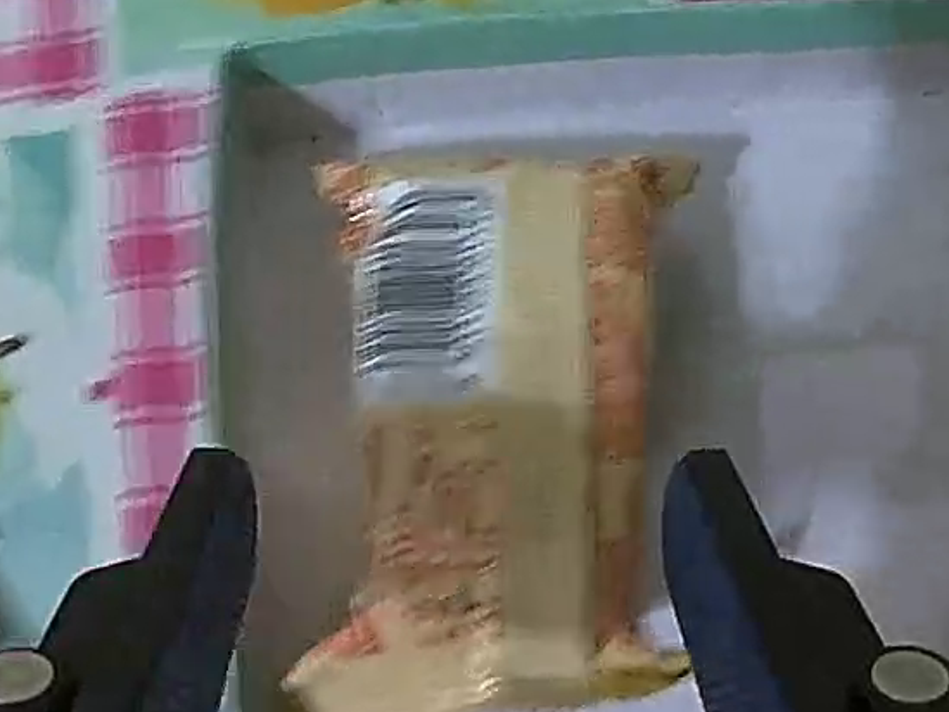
breadth of the barcode at 422,325 (centimetres):
2.1
the barcode at 422,325 z distance from camera (centimetres):
15.6
sensor-to-tan biscuit packet at 500,277 distance (centimetres):
15.8
